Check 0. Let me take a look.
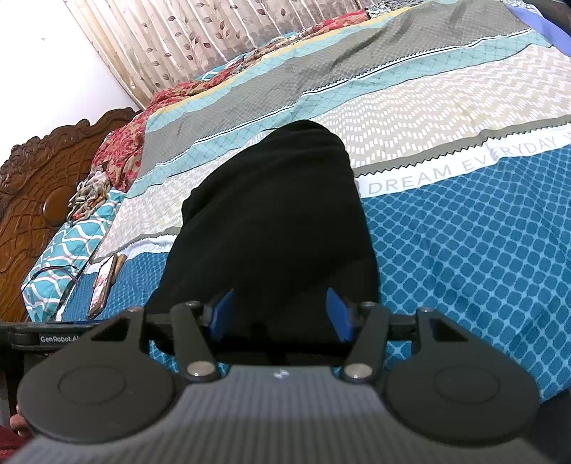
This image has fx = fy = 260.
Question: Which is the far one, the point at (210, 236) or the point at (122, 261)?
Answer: The point at (122, 261)

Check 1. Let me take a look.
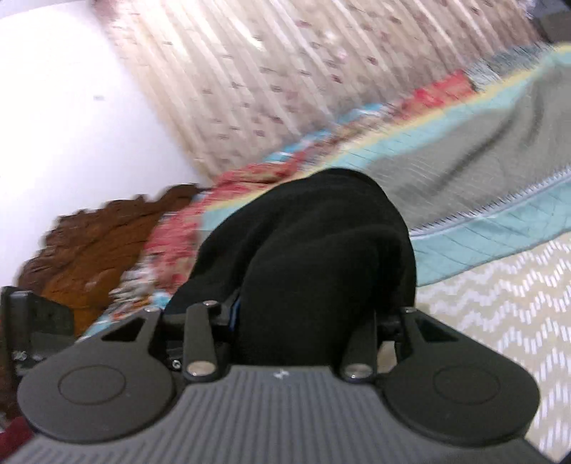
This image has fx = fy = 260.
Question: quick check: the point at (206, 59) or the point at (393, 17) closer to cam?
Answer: The point at (393, 17)

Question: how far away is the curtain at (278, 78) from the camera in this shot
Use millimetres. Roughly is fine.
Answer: Roughly 1109 mm

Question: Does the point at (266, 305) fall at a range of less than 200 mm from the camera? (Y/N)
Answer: Y

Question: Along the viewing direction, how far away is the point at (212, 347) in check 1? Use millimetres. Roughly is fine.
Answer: Roughly 66 mm

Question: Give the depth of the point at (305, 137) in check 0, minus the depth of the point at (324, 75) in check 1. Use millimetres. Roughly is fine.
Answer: -766 mm

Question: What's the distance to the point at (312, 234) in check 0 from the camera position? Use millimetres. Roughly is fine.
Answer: Roughly 198 mm

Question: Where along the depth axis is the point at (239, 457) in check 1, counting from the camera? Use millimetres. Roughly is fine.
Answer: Roughly 32 mm

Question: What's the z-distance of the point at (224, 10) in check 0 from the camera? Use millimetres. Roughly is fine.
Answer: Roughly 983 mm

